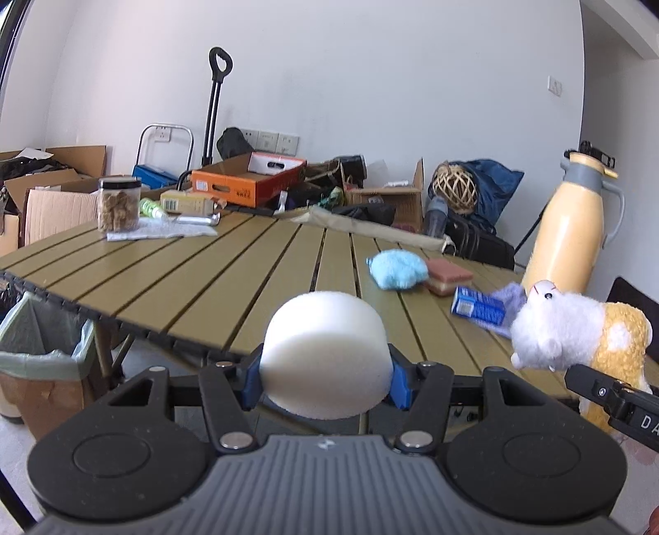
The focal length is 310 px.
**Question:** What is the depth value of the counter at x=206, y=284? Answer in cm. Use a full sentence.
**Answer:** The counter at x=206, y=284 has a depth from the camera of 34 centimeters.

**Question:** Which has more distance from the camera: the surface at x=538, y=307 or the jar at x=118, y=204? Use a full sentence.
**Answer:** Between the jar at x=118, y=204 and the surface at x=538, y=307, the greater distance from the camera belongs to the jar at x=118, y=204.

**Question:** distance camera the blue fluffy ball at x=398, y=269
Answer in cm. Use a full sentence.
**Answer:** Measured from the camera, the blue fluffy ball at x=398, y=269 is 42 centimeters away.

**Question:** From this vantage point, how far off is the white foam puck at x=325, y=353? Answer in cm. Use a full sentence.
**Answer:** The white foam puck at x=325, y=353 has a depth from the camera of 11 centimeters.

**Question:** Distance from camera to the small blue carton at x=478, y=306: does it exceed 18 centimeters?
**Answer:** Yes.

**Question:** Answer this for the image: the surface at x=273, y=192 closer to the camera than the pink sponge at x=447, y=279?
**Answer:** No.

